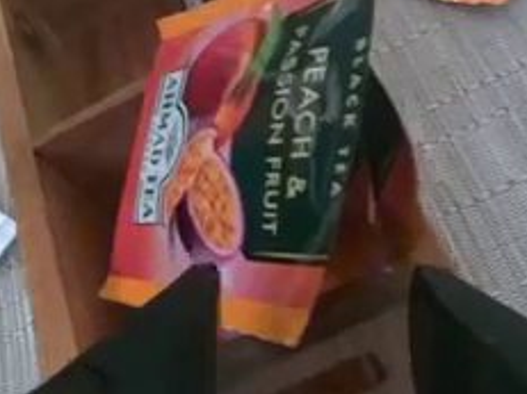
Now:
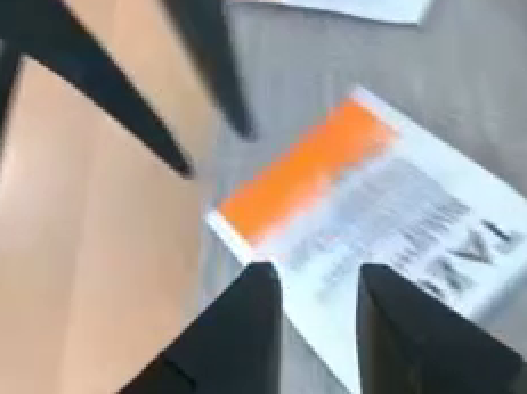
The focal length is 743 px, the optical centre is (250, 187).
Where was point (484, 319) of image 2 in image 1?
out of view
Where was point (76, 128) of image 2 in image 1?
out of view
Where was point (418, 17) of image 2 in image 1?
out of view
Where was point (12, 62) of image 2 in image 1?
out of view
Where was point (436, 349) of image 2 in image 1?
on the gripper
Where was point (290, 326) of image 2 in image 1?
out of view
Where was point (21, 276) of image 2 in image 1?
out of view
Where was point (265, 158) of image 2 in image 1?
out of view
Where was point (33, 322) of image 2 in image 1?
out of view
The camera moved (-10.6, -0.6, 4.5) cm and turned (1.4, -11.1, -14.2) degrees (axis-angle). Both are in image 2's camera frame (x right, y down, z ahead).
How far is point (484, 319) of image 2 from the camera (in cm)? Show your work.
Match in image 1: out of view, so can't triangulate
Depth by eye ≈ 18.2 cm
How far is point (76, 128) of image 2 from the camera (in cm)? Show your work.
Match in image 1: out of view, so can't triangulate
Depth by eye ≈ 28.8 cm
